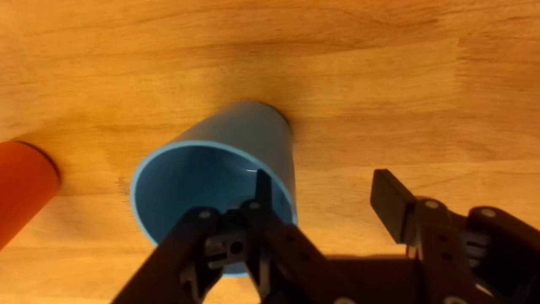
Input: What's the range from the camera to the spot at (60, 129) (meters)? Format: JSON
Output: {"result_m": 0.238}
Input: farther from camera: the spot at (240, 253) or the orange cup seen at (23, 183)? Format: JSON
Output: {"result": "orange cup seen at (23, 183)"}
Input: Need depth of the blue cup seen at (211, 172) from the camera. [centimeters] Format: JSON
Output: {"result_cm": 20.8}
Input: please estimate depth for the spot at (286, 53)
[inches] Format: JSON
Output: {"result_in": 7.2}
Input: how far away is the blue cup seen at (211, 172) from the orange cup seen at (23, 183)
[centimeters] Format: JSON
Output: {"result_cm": 14.1}
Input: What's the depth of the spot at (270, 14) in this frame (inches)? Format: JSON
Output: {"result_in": 6.9}
